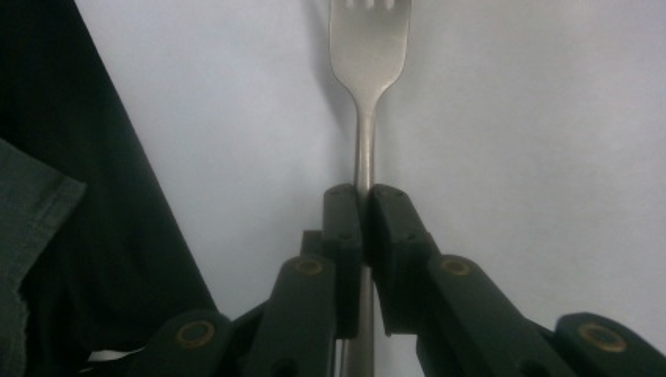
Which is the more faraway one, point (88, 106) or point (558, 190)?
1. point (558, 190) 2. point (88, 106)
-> 2. point (88, 106)
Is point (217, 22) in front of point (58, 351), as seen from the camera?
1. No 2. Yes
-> 2. Yes
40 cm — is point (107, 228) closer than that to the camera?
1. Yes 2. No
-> 1. Yes
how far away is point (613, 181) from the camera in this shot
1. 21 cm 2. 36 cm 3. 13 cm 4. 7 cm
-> 3. 13 cm
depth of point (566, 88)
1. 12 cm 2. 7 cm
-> 1. 12 cm
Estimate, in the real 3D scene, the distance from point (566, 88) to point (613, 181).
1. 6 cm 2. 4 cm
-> 2. 4 cm
